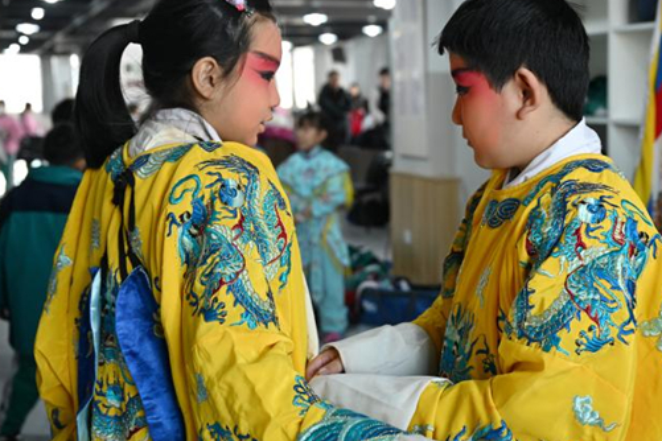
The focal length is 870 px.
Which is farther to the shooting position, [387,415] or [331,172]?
[331,172]

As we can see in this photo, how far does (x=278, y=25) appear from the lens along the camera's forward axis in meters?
1.21

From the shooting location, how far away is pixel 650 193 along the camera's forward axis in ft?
9.37

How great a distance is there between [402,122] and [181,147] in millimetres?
5034

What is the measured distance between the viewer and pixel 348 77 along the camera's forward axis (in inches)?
874

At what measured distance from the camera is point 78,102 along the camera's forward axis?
1359 millimetres

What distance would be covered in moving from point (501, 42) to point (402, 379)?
409 millimetres

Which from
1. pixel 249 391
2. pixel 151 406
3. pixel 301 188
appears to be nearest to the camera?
pixel 249 391

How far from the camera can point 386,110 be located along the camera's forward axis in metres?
10.8

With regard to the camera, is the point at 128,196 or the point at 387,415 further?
the point at 128,196

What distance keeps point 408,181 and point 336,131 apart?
4852mm

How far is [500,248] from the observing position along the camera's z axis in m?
1.03

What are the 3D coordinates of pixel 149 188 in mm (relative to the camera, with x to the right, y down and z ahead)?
(-226, -41, 1107)

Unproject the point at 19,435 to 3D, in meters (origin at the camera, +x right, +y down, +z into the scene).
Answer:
(-1.24, 0.85, 3.57)

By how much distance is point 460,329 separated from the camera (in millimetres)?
1118

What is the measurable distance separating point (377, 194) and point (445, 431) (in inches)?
299

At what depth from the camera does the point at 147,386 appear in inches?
43.4

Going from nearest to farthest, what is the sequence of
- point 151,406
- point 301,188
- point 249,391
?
point 249,391
point 151,406
point 301,188

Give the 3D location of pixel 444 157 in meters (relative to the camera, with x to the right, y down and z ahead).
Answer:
(0.74, -0.41, 5.61)

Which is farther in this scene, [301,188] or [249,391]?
[301,188]

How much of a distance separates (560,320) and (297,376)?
0.28m

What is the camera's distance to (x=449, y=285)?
128 cm

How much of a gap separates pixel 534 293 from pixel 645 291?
16 cm
